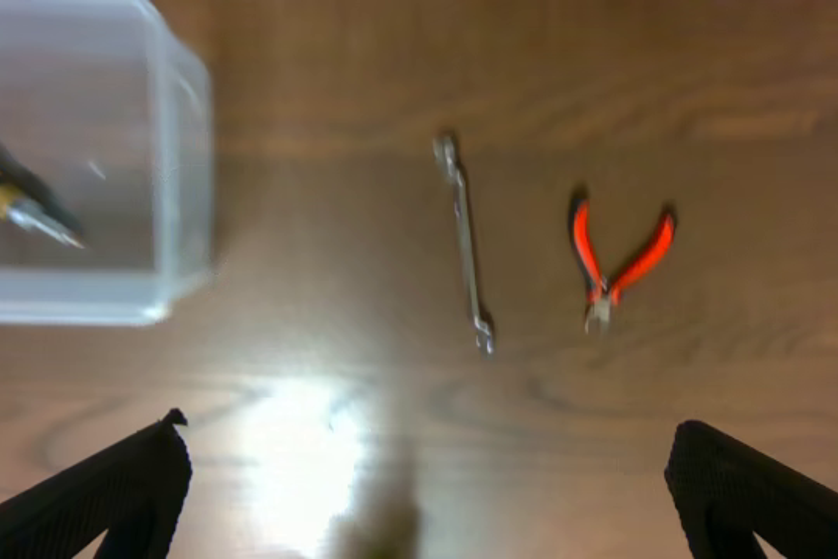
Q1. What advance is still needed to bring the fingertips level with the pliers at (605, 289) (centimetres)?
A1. roughly 28.5 centimetres

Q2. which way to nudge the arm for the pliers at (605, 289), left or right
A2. right

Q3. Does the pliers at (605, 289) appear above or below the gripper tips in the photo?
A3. above

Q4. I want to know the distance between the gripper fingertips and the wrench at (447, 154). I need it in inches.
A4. roughly 12.3 inches

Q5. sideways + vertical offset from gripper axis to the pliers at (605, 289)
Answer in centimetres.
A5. 14.1 centimetres to the right / 10.2 centimetres down

